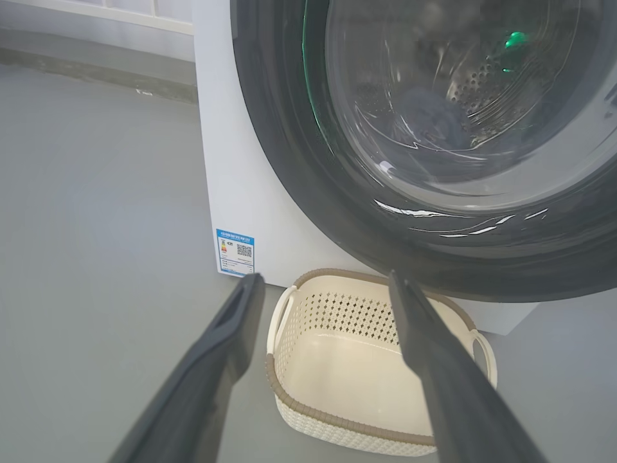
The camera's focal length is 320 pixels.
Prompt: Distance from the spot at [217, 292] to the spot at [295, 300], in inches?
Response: About 7.6 inches.

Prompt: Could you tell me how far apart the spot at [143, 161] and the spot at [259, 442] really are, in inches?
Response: About 28.6 inches.

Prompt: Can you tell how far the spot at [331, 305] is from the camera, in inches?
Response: About 21.2 inches.

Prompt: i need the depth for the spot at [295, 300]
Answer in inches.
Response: About 18.8 inches.

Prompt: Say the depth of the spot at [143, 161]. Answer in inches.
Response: About 33.7 inches.

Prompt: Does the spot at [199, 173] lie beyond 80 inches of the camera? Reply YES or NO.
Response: NO.

